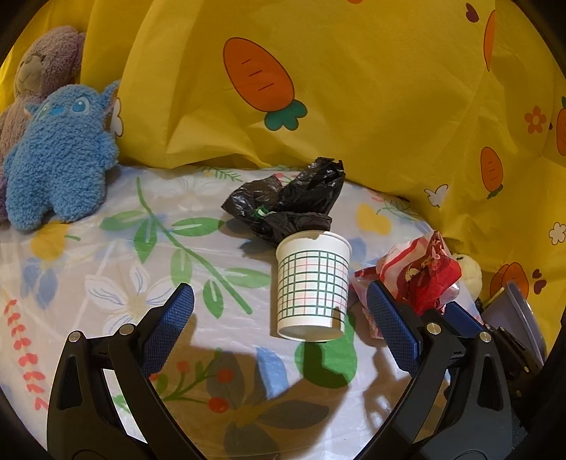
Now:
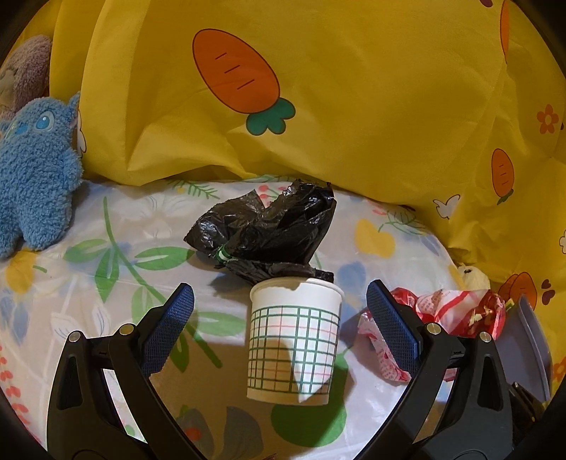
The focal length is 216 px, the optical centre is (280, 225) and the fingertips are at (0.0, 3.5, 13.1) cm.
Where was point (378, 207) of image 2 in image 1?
[376, 195]
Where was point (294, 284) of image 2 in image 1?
[315, 235]
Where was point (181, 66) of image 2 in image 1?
[212, 67]
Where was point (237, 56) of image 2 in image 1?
[260, 62]
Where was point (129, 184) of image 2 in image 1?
[161, 167]
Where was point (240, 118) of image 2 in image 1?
[259, 115]
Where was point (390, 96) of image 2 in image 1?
[387, 100]
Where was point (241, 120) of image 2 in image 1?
[260, 117]
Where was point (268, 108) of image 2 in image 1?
[284, 108]
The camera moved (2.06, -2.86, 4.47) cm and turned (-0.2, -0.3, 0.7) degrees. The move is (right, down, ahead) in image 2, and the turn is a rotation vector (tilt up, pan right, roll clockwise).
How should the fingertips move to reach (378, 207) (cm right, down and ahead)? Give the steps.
Match in image 1: (376, 195)
Lens distortion: too large to triangulate
Depth by eye: about 30.6 cm
Right of the camera: about 15.1 cm
Down from the camera: about -2.7 cm
From the fingertips = (right, down, depth) - fingertips = (15.1, -2.7, 30.6) - (0.0, 3.5, 13.1) = (15.1, -6.2, 17.5) cm
Would closing now pinch that exact spot? no
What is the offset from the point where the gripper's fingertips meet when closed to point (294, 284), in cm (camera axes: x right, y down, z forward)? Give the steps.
Match in image 1: (315, 235)
Lens distortion: small
Without the rotation = (315, 235) rotated by (0.2, 0.3, -0.7) degrees = (316, 234)
Parallax in y = 234 - 284 = -50 px
Pixels from centre = 234 - 225 = 9 px
Depth = (focal length * move down - pixels from centre * move ahead) / parallax = (216 * (-2.86) - 9 * 4.47) / (-50) = (-617.76 - 40.23) / (-50) = -657.99 / (-50) = 13.2 cm
Right of the camera = (x - centre x) * depth / focal length = (294 - 280) * 13.2 / 216 = 0.9 cm
Down from the camera = (y - centre y) * depth / focal length = (284 - 225) * 13.2 / 216 = 3.6 cm
From the fingertips = (right, down, depth) - fingertips = (0.9, 3.6, 13.2) - (0.0, 3.5, 13.1) = (0.9, 0.1, 0.1) cm
Would closing now pinch that exact spot? yes
